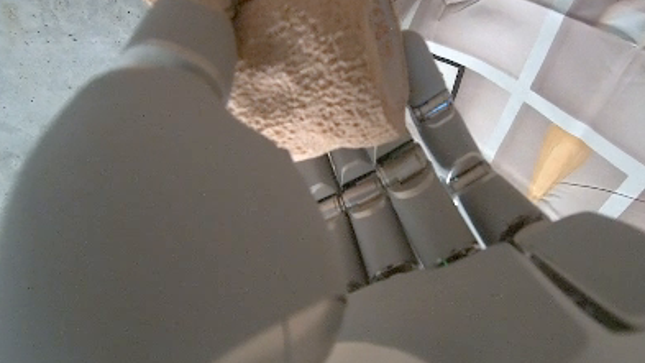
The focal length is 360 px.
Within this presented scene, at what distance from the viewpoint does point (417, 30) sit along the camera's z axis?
1.773 feet

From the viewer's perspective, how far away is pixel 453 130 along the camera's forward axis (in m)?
0.130

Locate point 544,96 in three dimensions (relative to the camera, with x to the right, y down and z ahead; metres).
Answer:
(0.274, -0.097, 0.434)

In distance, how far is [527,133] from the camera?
18.28 inches

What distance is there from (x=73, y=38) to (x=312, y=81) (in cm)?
82.7

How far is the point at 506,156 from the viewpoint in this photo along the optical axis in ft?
1.643

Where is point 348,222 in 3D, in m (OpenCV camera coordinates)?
(0.011, 0.014, 0.139)

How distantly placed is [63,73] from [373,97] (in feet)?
2.859

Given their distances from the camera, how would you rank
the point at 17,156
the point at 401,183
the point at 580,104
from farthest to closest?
the point at 17,156
the point at 580,104
the point at 401,183

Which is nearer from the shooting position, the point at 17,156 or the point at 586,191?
the point at 586,191

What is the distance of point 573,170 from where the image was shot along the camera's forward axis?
426 millimetres

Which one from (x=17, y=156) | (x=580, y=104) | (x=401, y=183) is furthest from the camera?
(x=17, y=156)

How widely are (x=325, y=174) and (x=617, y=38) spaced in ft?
1.293

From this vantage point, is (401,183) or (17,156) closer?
(401,183)

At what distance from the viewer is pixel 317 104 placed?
0.106m

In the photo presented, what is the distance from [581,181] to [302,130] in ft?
1.450

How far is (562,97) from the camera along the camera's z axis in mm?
416

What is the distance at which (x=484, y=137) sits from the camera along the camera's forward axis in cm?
52.4

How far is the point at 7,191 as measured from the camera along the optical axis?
86.2cm

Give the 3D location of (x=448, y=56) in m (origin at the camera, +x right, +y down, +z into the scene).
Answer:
(0.186, -0.168, 0.523)

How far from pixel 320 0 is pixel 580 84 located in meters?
0.419

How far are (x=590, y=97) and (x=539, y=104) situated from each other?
58 mm
